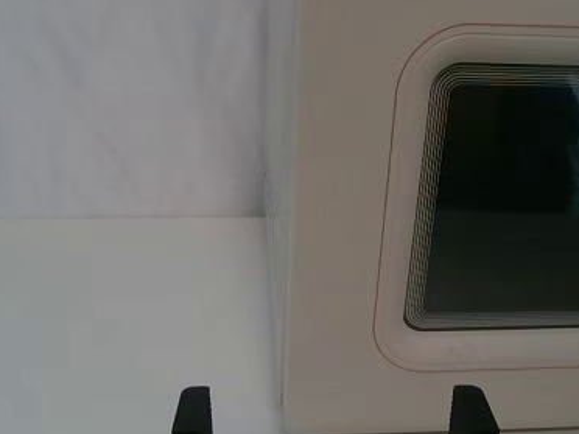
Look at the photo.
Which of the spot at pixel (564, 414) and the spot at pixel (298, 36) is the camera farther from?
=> the spot at pixel (564, 414)
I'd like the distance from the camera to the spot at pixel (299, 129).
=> 24 cm
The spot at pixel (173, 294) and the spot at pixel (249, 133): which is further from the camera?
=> the spot at pixel (249, 133)
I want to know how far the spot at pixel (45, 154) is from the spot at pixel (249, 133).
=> 18 cm
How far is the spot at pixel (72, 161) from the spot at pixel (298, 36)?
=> 38 cm
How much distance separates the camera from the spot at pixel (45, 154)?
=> 55 cm
